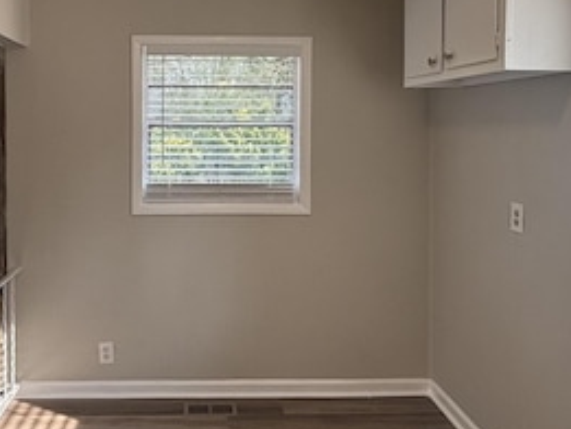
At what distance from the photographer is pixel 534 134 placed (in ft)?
8.32

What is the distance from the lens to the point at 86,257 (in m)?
3.34

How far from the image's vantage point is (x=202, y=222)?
3415 mm

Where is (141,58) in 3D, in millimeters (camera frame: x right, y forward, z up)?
(-814, 3232, 878)

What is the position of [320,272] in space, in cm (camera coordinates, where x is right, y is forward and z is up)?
(17, 355, -31)

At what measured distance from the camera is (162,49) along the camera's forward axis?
3.25 meters

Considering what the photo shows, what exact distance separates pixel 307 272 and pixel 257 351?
1.73 ft

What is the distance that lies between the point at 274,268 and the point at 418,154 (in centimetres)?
104

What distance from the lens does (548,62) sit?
2184 millimetres

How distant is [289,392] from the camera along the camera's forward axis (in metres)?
3.60

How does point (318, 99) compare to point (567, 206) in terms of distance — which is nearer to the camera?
point (567, 206)

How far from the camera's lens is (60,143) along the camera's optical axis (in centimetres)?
323

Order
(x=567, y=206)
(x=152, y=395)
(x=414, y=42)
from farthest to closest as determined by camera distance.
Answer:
(x=152, y=395) > (x=414, y=42) > (x=567, y=206)

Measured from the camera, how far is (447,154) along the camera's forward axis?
336 centimetres

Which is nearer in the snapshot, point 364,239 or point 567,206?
point 567,206

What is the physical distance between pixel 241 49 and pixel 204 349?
1702 millimetres

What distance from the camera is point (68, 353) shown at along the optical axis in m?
3.39

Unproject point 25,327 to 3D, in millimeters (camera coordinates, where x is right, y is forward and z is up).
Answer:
(-1470, 3332, -620)

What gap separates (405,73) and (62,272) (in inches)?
83.8

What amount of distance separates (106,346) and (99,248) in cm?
56

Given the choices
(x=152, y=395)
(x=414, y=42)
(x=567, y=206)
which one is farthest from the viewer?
(x=152, y=395)

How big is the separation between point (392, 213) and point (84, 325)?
6.07ft
